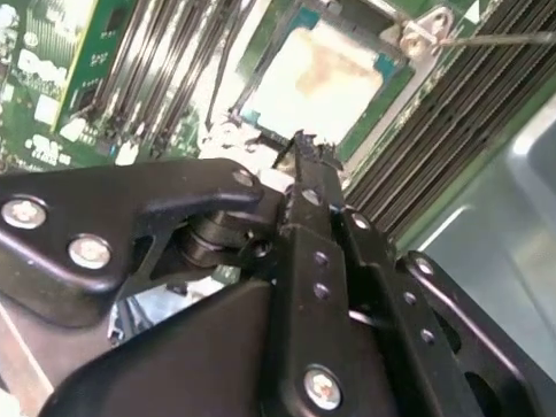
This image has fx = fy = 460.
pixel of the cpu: [322, 92]
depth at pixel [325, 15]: 6.7 inches
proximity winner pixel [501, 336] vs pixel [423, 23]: Pixel [501, 336]
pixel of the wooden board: Not found
